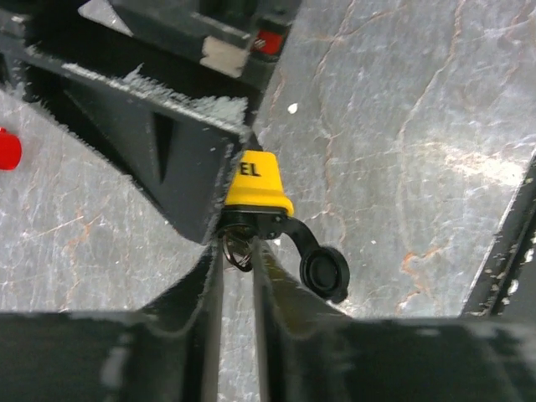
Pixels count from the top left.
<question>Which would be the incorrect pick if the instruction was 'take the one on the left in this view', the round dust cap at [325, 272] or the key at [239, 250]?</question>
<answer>the round dust cap</answer>
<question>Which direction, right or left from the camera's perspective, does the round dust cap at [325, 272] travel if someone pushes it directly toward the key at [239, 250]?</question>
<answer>left</answer>
